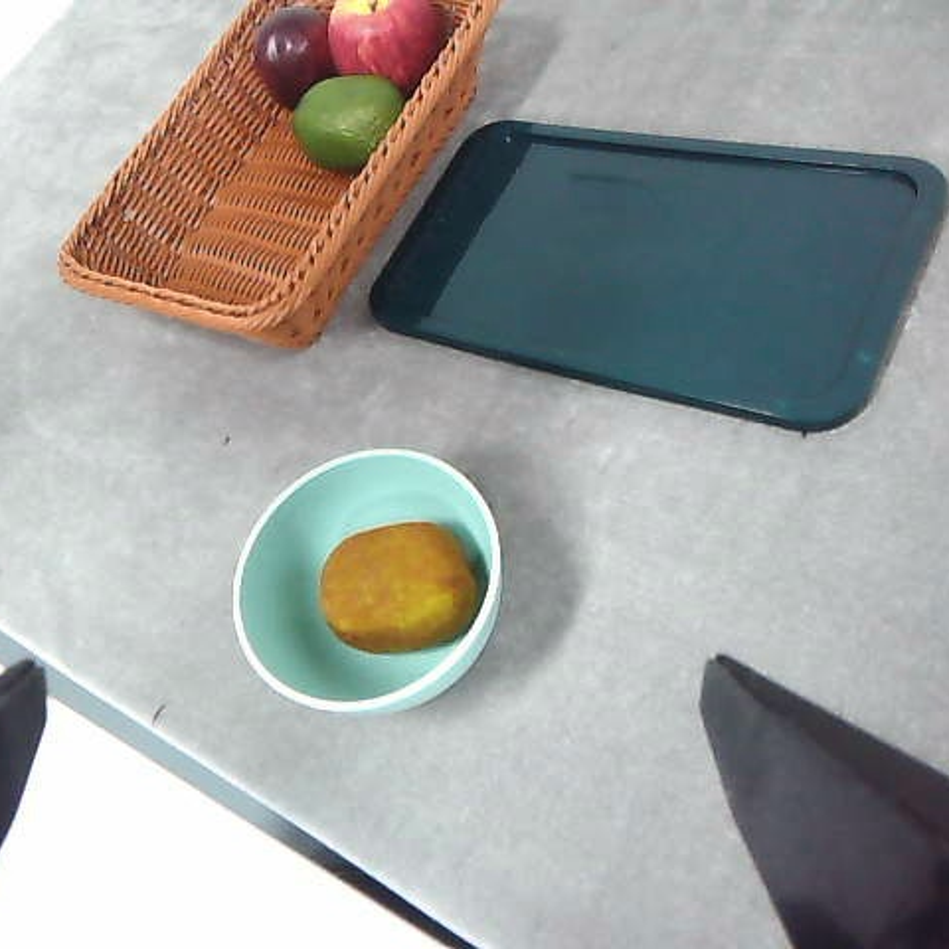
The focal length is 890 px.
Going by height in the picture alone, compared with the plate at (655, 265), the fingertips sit lower.
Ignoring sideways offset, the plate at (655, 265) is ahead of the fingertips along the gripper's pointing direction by 369 mm.
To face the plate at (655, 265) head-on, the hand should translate 146 mm right and 4 mm up.
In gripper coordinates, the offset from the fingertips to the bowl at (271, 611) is 47 mm left, 133 mm down and 250 mm forward.
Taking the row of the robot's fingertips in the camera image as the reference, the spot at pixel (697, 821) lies below it.
